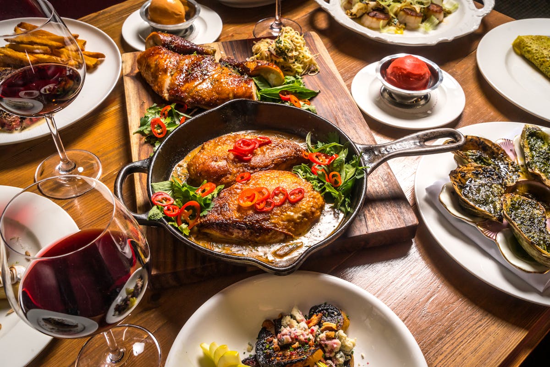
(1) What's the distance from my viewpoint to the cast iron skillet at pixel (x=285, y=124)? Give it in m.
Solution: 0.820 m
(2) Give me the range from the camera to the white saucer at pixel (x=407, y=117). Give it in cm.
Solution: 88.5 cm
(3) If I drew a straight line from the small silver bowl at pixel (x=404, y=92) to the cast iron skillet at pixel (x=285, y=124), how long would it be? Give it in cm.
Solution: 18.9 cm
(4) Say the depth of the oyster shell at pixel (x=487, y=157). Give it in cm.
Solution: 75.2 cm
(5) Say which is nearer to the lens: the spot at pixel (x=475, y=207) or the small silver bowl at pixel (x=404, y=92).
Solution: the spot at pixel (x=475, y=207)
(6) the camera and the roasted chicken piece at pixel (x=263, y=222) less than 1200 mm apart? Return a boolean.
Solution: true
